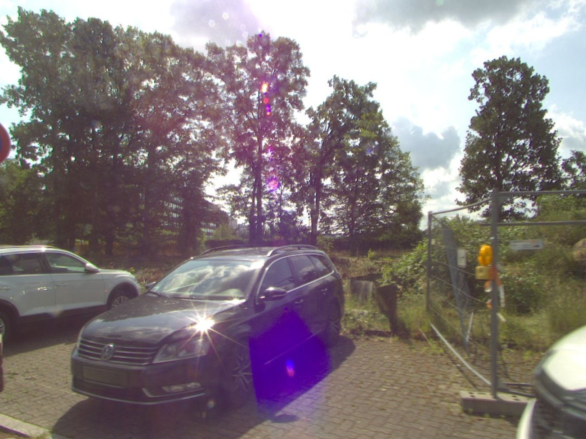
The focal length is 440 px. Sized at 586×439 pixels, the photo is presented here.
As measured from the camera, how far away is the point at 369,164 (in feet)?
155

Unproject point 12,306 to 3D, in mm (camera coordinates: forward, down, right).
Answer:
(6681, 1305, -4377)

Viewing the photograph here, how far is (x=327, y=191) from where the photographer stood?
50.3 m

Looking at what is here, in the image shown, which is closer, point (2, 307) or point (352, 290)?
point (2, 307)

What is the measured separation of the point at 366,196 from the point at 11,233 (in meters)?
43.5

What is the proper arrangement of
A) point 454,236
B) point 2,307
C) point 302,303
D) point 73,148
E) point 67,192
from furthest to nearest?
1. point 67,192
2. point 73,148
3. point 454,236
4. point 2,307
5. point 302,303

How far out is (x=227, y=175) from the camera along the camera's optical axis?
61.5m

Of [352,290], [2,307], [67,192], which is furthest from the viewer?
[67,192]

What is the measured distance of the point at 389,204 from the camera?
4847 centimetres

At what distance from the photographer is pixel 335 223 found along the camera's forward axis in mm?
47824

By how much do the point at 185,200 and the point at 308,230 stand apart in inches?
571

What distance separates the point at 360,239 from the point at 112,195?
29.6m

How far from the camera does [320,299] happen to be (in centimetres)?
615

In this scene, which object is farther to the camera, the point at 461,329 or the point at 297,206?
the point at 297,206

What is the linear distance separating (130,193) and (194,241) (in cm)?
1249

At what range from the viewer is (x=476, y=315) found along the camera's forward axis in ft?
26.8

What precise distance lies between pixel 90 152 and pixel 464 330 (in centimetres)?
4866

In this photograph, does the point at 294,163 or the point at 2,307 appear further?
the point at 294,163

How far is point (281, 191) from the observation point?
48.3m

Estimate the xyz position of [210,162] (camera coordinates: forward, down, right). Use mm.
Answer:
(50224, -6158, -9365)

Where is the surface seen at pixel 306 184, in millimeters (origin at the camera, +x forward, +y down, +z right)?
(56441, -4224, 1624)

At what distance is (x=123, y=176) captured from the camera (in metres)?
47.8

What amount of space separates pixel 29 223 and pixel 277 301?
5837 centimetres
